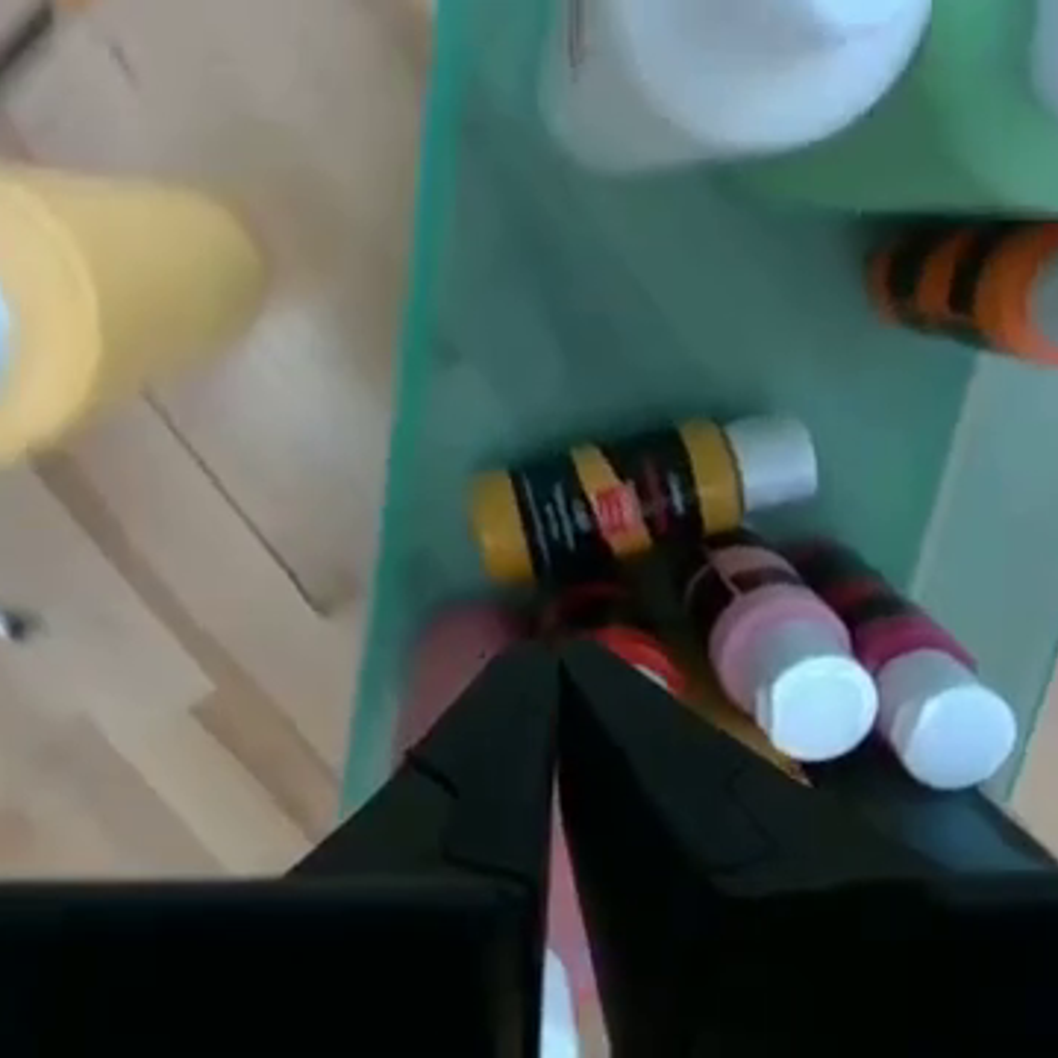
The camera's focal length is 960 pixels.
[request] need width of the pink bottle near <789, 671>
A. 32 mm B. 50 mm
[reply] A
[request] How far off is the pink bottle near <789, 671> from whoever took this picture?
A. 214 mm B. 112 mm C. 59 mm
[reply] A
